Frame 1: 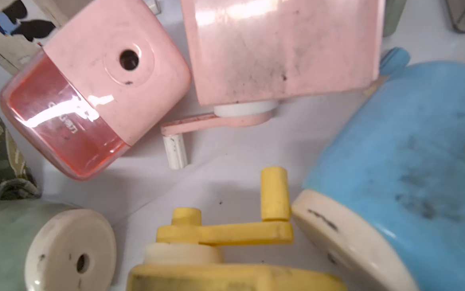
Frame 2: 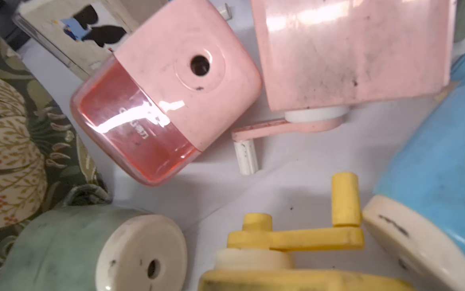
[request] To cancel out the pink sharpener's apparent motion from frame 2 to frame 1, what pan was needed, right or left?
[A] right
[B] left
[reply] [B] left
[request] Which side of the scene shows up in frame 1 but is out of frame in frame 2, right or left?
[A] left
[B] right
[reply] [B] right
